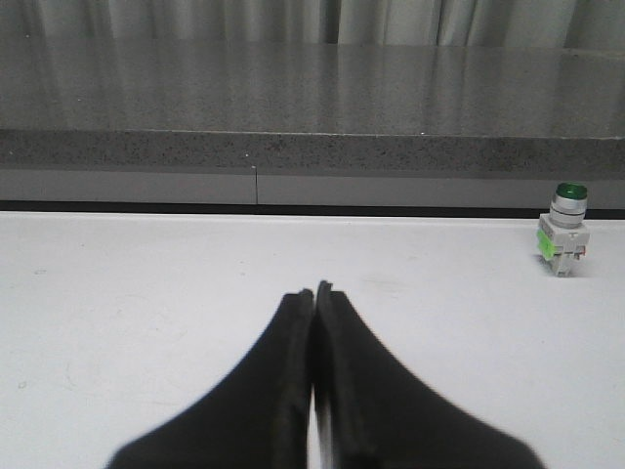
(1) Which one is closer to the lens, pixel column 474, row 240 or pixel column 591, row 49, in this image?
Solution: Pixel column 474, row 240
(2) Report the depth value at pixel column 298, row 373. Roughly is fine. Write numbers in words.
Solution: Eighty-four millimetres
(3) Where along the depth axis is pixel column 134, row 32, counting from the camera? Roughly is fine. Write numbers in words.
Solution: One thousand sixty-nine millimetres
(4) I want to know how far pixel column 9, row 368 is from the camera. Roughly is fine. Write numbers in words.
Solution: Three hundred thirty-three millimetres
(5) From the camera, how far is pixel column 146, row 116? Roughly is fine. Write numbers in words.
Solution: Five hundred thirty-five millimetres
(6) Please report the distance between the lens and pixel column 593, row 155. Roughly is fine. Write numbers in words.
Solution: Four hundred ninety-seven millimetres
